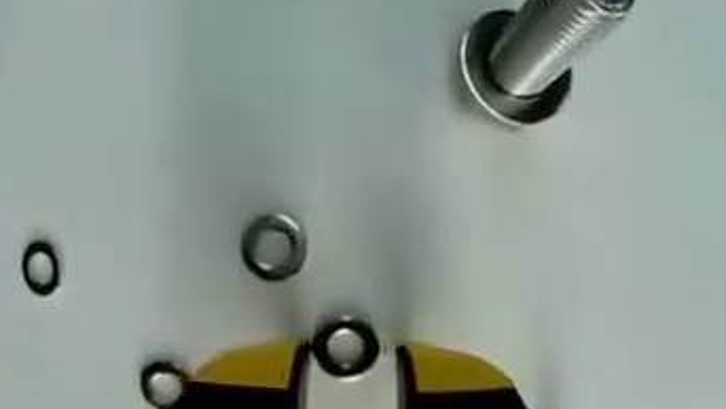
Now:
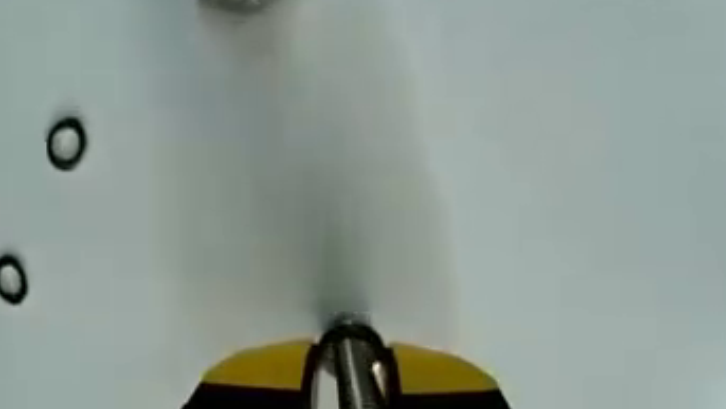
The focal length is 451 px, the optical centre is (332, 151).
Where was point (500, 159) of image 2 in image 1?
[686, 298]
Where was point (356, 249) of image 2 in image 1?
[570, 380]
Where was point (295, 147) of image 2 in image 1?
[536, 282]
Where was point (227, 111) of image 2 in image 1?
[474, 237]
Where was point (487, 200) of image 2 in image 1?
[671, 334]
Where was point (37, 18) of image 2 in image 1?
[222, 70]
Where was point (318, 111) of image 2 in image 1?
[560, 246]
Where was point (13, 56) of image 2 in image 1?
[185, 113]
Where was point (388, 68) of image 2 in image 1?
[620, 208]
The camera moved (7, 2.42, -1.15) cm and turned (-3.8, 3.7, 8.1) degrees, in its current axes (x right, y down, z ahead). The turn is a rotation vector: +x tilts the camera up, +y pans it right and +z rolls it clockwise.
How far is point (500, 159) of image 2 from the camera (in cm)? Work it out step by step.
Match in image 1: (686, 298)
Lens distortion: too large to triangulate
Depth by eye ≈ 14.2 cm
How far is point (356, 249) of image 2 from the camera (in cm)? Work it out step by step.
Match in image 1: (570, 380)
Lens distortion: too large to triangulate
Depth by eye ≈ 13.7 cm
